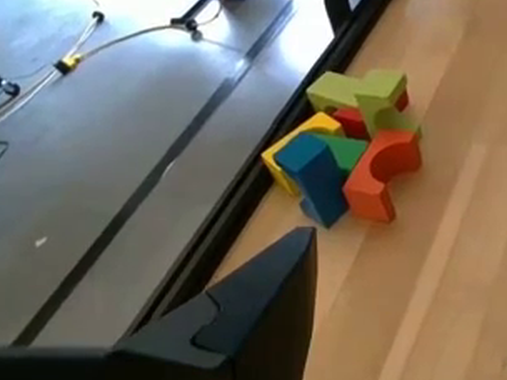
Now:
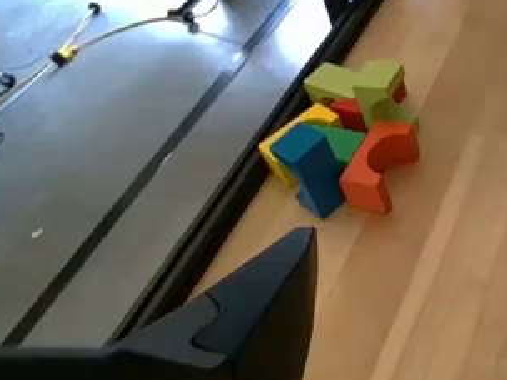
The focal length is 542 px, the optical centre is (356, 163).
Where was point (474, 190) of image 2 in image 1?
[477, 198]
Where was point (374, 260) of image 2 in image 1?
[378, 269]
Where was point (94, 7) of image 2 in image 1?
[97, 16]
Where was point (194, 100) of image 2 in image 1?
[197, 108]
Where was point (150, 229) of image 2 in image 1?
[154, 236]
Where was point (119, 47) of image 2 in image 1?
[122, 55]
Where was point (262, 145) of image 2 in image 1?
[265, 154]
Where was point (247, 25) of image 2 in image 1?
[250, 33]
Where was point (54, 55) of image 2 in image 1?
[58, 64]
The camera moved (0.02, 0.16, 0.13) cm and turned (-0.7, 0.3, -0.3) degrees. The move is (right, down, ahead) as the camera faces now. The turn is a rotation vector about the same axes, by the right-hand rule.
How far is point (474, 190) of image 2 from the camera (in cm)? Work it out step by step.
Match in image 1: (477, 198)
Lens distortion: small
Corrected for the turn = (477, 198) rotated by (0.7, -0.3, 0.3) degrees = (474, 192)
Parallax in y = 192 - 190 = 2 px, too small to triangulate
Estimated depth ≈ 36.5 cm
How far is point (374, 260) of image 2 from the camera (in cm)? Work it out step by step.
Match in image 1: (378, 269)
Lens distortion: small
Corrected for the turn = (378, 269) rotated by (0.7, -0.3, 0.3) degrees = (375, 262)
Parallax in y = 262 - 260 = 2 px, too small to triangulate
Estimated depth ≈ 34.7 cm
